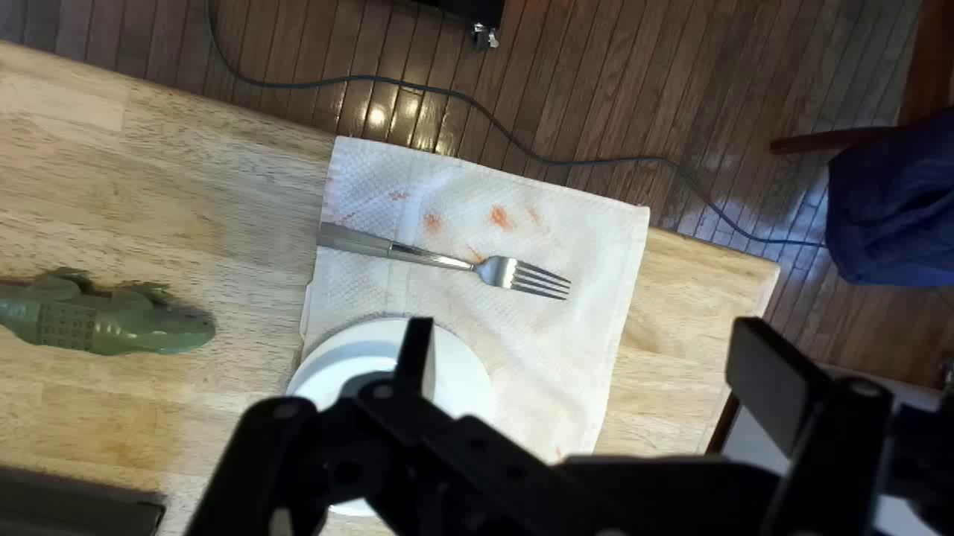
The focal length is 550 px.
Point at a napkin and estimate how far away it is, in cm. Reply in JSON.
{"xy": [428, 199], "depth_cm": 43.2}
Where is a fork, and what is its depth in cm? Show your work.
Pixel: (504, 272)
Endpoints: (319, 233), (569, 286)
Size in pixels = √((569 - 319)² + (286 - 233)²) = 256 px
Actual size ≈ 21.0 cm
Depth = focal length · actual size / size in pixels = 550 · 21.0 / 256 = 45.1 cm
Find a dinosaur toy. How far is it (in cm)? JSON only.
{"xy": [61, 315], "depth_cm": 35.7}
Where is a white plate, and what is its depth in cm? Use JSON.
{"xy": [359, 351], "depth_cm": 41.7}
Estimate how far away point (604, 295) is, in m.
0.486
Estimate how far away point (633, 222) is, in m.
0.475
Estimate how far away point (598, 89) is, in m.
1.398
